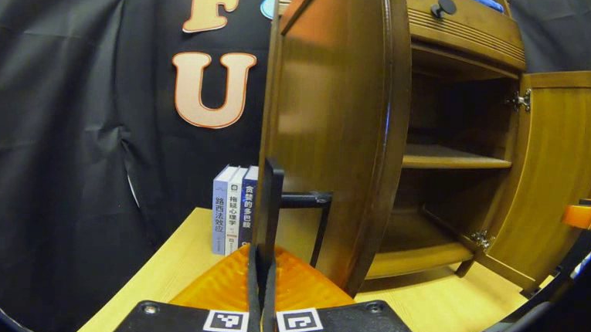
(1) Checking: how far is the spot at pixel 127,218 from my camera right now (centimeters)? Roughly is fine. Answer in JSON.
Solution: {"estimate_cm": 82}
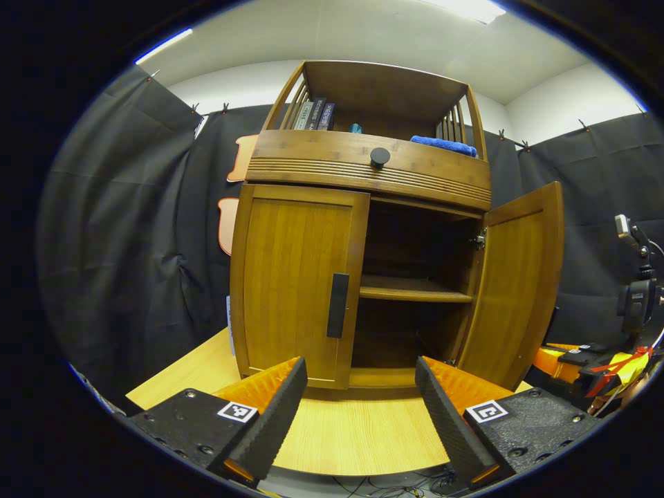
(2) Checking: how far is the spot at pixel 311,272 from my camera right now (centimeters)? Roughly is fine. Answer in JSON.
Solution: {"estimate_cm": 42}
